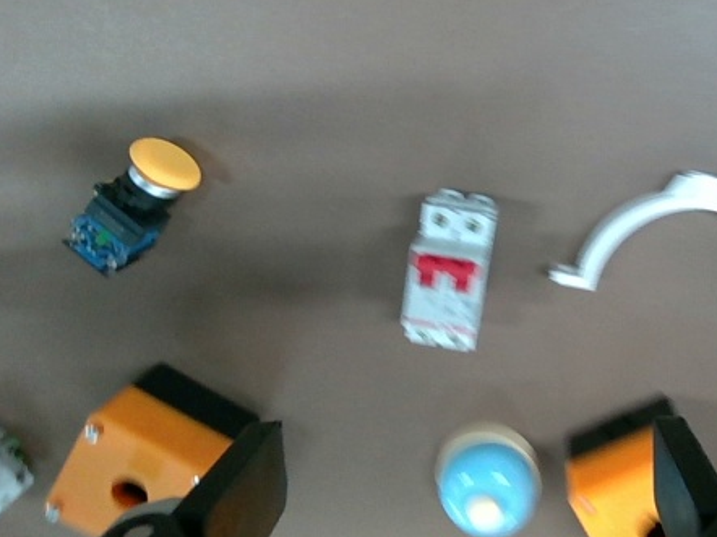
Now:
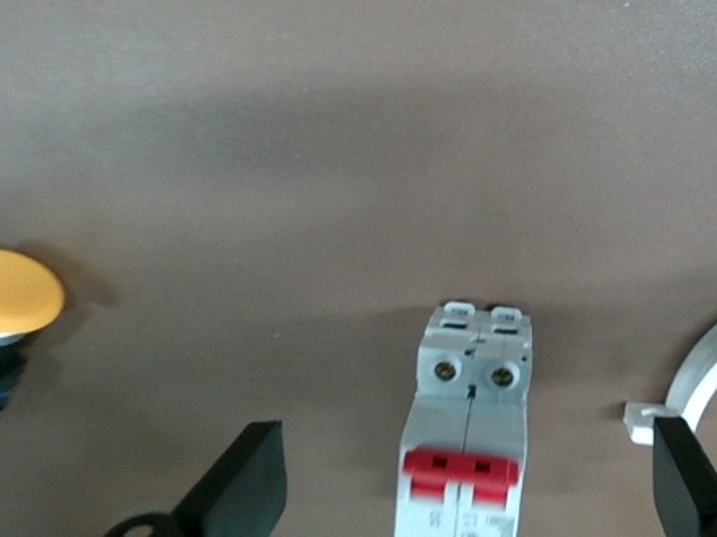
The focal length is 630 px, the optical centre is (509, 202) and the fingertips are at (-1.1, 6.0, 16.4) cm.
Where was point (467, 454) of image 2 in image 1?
[451, 258]
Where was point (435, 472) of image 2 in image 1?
[430, 265]
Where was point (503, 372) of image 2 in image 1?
[476, 222]
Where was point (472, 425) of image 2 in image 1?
[454, 248]
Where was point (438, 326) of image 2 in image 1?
[435, 198]
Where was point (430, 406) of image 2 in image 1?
[429, 237]
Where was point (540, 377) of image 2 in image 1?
[499, 244]
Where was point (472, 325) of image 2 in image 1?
[457, 200]
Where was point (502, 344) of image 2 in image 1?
[475, 208]
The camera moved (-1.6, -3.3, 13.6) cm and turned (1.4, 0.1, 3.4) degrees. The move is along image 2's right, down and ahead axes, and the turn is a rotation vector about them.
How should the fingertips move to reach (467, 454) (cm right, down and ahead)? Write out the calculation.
Match in image 1: (451, 258)
Lens distortion: small
With the camera's turn undone = (451, 258) rotated by (-1.4, -0.1, -3.4) degrees = (454, 277)
Disparity in y = 277 - 454 = -177 px
Pixels from centre = 277 - 202 = 75 px
Depth = (focal length * move down - pixels from centre * move ahead) / disparity = (630 * (-3.3) - 75 * 13.6) / (-177) = (-2079 - 1020) / (-177) = -3099 / (-177) = 17.5 cm
Right of the camera = (x - centre x) * depth / focal length = (467 - 509) * 17.5 / 630 = -1.2 cm
Down from the camera = (y - centre y) * depth / focal length = (454 - 202) * 17.5 / 630 = 7.0 cm
From the fingertips = (right, down, depth) - fingertips = (-1.2, 7.0, 17.5) - (-1.1, 6.0, 16.4) = (-0.1, 1.0, 1.1) cm
Would the fingertips close on that exact spot? maybe
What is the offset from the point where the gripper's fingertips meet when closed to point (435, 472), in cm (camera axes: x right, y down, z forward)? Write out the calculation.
Match in image 1: (430, 265)
Lens distortion: small
With the camera's turn undone = (430, 265) rotated by (-1.4, -0.1, -3.4) degrees = (433, 285)
Disparity in y = 285 - 472 = -187 px
Pixels from centre = 285 - 202 = 83 px
Depth = (focal length * move down - pixels from centre * move ahead) / disparity = (630 * (-3.3) - 83 * 13.6) / (-187) = (-2079 - 1128.8) / (-187) = -3207.8 / (-187) = 17.2 cm
Right of the camera = (x - centre x) * depth / focal length = (435 - 509) * 17.2 / 630 = -2.0 cm
Down from the camera = (y - centre y) * depth / focal length = (472 - 202) * 17.2 / 630 = 7.4 cm
From the fingertips = (right, down, depth) - fingertips = (-2.0, 7.4, 17.2) - (-1.1, 6.0, 16.4) = (-0.9, 1.4, 0.8) cm
Would the fingertips close on that exact spot? maybe
